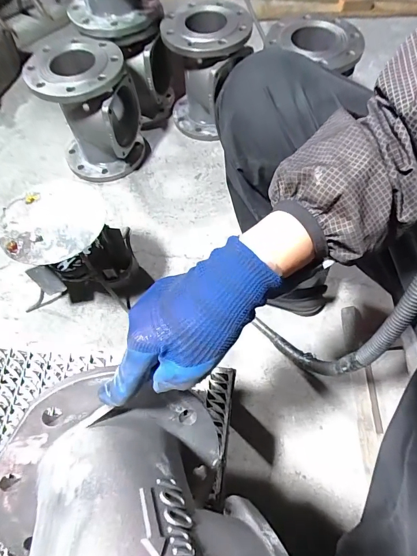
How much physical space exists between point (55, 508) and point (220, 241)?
0.63 metres

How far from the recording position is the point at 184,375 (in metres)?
0.24

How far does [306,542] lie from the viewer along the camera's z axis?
1.730 ft

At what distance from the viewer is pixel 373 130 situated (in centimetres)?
24.7

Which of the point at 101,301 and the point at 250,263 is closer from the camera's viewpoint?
the point at 250,263

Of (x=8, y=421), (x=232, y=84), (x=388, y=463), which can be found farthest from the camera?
(x=8, y=421)

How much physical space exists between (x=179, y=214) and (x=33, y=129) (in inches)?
21.24

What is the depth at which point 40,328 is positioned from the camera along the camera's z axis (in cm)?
70.2

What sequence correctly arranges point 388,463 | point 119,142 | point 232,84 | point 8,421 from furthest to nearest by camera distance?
1. point 119,142
2. point 8,421
3. point 232,84
4. point 388,463

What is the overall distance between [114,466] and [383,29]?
148.7 cm

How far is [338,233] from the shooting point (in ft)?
0.78

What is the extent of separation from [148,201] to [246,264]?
2.272ft

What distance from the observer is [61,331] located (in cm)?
70.2

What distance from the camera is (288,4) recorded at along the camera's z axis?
135.1cm

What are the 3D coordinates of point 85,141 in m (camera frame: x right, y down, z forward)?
(-0.294, -0.325, 0.805)

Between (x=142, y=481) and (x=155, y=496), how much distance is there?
0.69 inches

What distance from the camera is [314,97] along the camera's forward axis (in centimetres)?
35.0

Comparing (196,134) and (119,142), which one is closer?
(119,142)

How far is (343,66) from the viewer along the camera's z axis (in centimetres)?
71.0

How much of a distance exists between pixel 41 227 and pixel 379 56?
4.064 feet

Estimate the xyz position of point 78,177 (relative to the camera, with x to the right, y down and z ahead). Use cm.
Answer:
(-34.5, -26.7, 89.6)

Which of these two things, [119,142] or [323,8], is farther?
[323,8]

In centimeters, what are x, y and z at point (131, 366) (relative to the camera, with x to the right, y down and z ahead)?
(-5.7, 6.6, 25.2)
